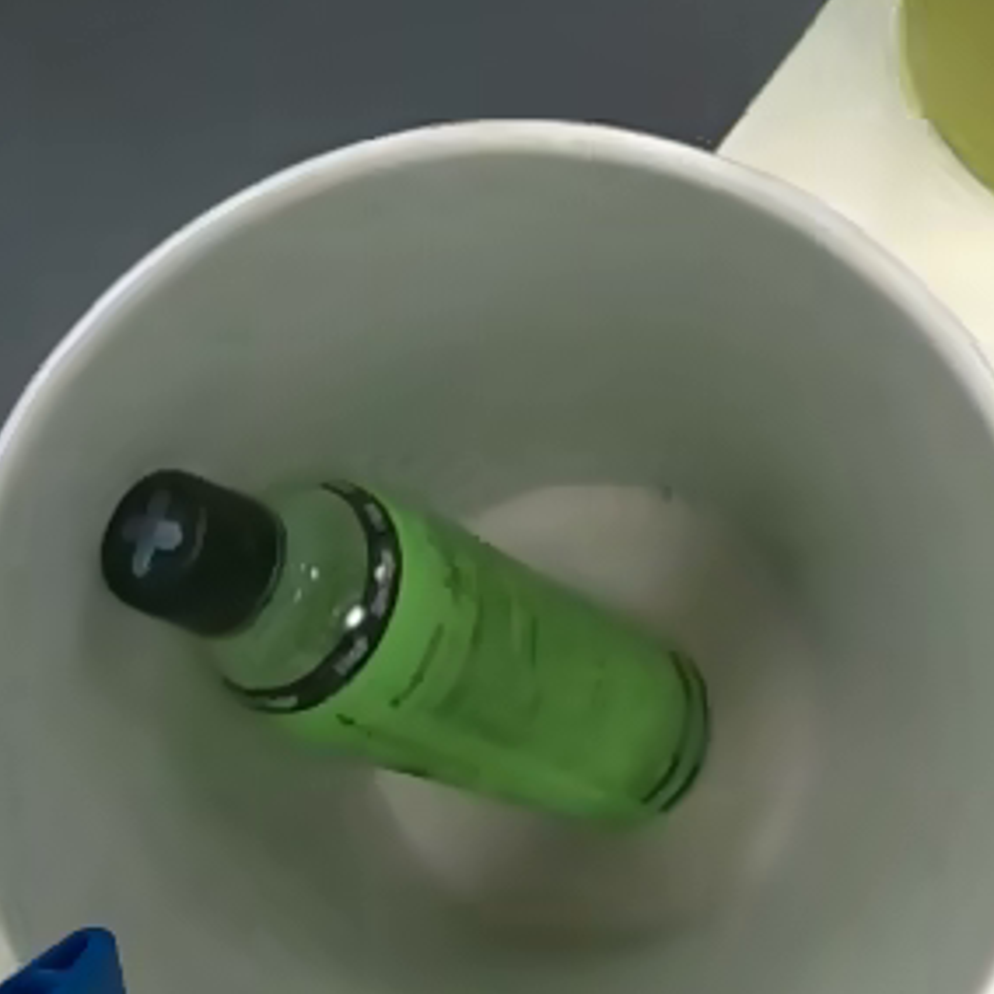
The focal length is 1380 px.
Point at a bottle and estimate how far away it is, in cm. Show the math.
Location: (351, 617)
Edges: (362, 753), (449, 528)
Apparent size = √((449 − 362)² + (753 − 528)²) = 241 px
True size ≈ 5.4 cm
Depth = focal length × true size / apparent size = 1380 × 5.4 / 241 = 30.9 cm
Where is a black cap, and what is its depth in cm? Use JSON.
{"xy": [194, 554], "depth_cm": 25.5}
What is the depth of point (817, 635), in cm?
43.8
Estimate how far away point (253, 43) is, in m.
0.530
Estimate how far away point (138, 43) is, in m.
0.535
